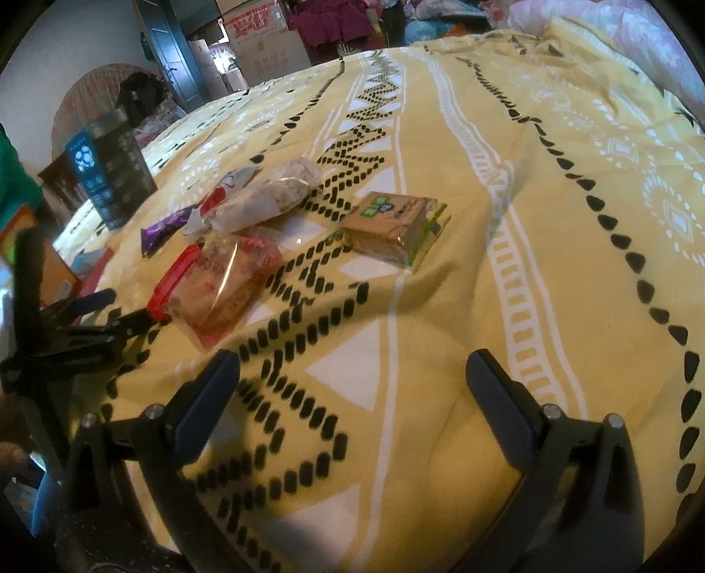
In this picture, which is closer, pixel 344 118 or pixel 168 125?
pixel 344 118

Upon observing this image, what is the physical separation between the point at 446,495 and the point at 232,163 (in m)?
0.381

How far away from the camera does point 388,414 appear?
0.091m

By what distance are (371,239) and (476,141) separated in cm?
15.8

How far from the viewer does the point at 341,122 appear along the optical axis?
0.312 metres

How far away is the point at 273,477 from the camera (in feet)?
0.267

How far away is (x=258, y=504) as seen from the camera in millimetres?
74

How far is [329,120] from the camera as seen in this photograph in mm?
330

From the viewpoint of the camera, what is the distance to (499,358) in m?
0.093

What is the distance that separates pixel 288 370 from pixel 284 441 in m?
0.033

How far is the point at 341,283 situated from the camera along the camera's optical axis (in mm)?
139

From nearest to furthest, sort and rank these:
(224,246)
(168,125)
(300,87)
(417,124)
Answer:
(224,246), (417,124), (300,87), (168,125)

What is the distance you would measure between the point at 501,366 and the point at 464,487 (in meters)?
0.049

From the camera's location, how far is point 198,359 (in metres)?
0.130

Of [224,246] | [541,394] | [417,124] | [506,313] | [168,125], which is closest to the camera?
[541,394]

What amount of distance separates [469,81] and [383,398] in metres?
0.478

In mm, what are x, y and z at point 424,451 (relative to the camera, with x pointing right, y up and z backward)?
(27, -60, -78)

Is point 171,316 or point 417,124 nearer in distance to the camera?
point 171,316

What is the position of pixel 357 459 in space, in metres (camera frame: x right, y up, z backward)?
(0.004, -0.064, -0.082)

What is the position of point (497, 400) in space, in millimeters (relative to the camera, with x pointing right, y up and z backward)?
(50, -40, -74)

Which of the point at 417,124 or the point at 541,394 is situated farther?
the point at 417,124

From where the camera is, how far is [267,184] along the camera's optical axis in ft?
0.553

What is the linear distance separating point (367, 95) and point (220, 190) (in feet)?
0.985
